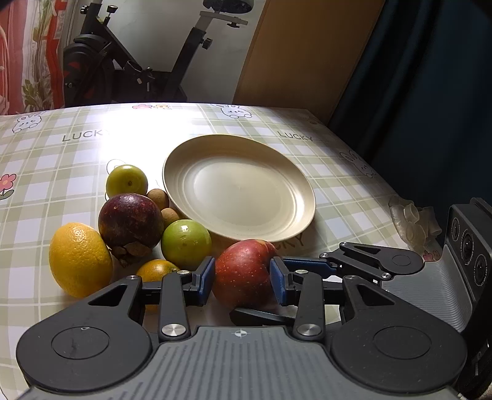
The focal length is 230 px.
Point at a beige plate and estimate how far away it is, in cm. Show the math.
Position in the image: (234, 185)
Endpoints: (167, 159), (312, 218)
Size in the image = √((312 − 167)² + (218 − 159)²) = 157 px
True size ≈ 19.1 cm
Distance = focal length × true size ÷ size in the image = 230 × 19.1 ÷ 157 = 28.0 cm
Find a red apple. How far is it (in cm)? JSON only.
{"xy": [241, 284], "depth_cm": 14.6}
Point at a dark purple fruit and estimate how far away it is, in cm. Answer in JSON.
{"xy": [130, 220], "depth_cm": 16.4}
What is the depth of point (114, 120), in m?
0.348
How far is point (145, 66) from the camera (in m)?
1.073
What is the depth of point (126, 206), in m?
0.166
